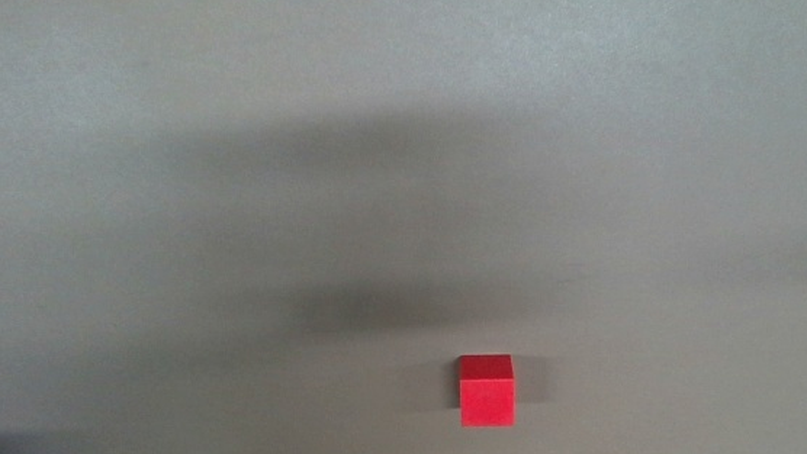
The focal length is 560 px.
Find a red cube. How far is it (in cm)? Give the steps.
Position in the image: (485, 376)
Edges: (486, 356), (486, 425)
Apparent size = 425 − 356 = 69 px
Real size ≈ 4.6 cm
Distance from the camera = focal length × real size ÷ apparent size = 560 × 4.6 ÷ 69 = 37.3 cm
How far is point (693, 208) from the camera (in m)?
0.35
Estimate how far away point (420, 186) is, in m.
0.35
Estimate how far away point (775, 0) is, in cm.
31.4
